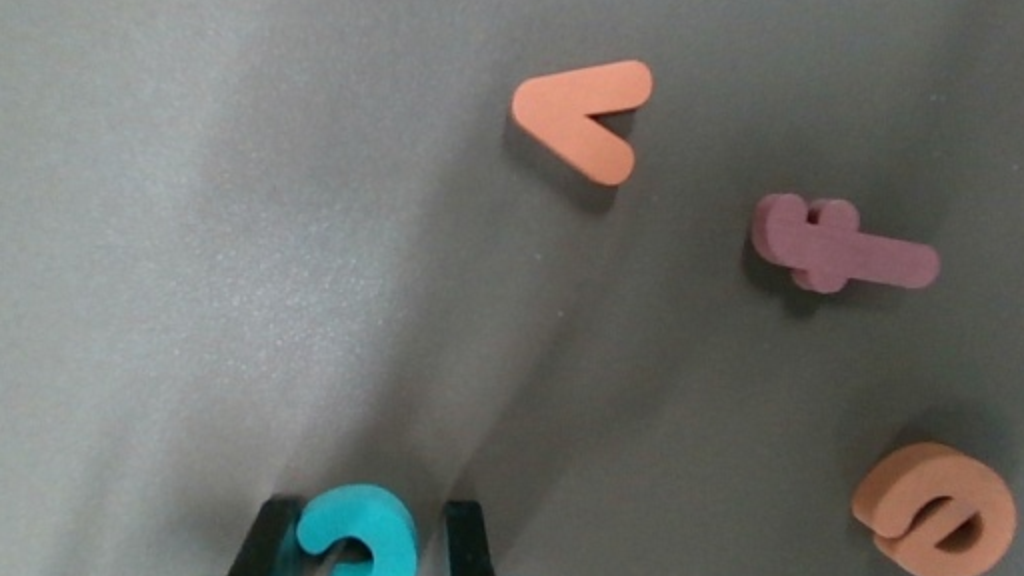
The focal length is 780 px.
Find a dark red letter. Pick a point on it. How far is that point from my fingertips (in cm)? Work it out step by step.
Where the fingertips would meet: pixel (369, 545), depth ≈ 16.4 cm
Dark red letter: pixel (839, 245), depth ≈ 14.4 cm
Forward = object depth − fingertip depth = 14.4 − 16.4 = -2.0 cm
Right of the fingertips ≈ 8.9 cm
Down from the fingertips ≈ -6.4 cm
Total distance = √(forward² + right² + down²) = √((-2.0)² + 8.9² + (-6.4)²) = 11.1 cm
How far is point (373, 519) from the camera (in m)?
0.150
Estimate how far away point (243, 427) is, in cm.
15.5
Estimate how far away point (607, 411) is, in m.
0.153
